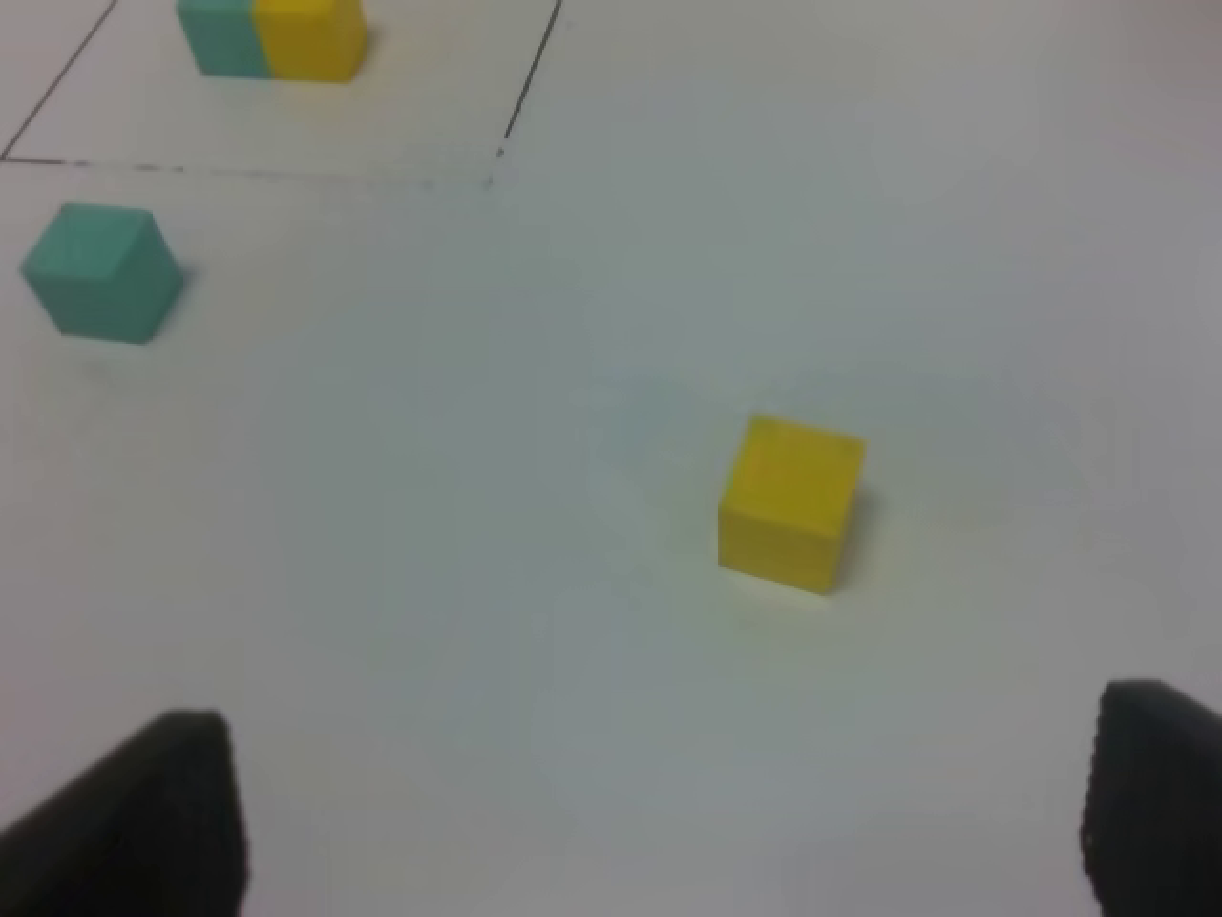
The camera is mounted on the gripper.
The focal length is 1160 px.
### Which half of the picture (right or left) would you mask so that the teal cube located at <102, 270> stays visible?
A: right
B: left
A

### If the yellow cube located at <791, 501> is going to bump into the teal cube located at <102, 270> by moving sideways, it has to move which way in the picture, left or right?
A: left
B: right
A

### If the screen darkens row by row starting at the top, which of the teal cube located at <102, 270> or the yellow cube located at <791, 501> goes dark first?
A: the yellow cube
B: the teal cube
B

